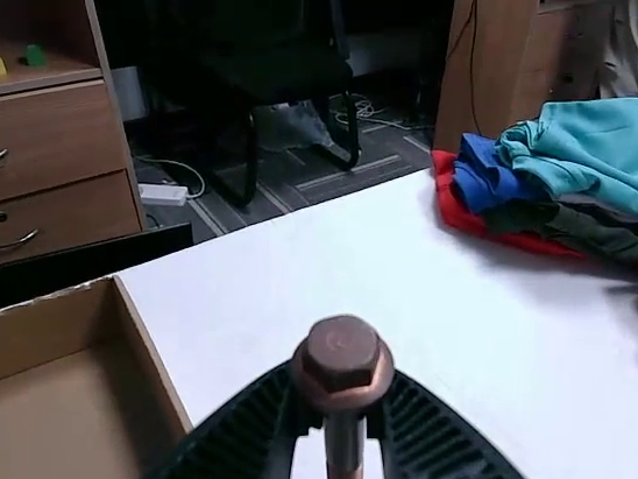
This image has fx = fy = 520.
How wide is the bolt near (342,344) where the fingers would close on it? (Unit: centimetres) 1.7
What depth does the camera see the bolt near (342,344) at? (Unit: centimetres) 11.8
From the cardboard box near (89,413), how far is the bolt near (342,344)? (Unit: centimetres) 27.1
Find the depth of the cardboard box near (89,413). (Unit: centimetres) 32.3
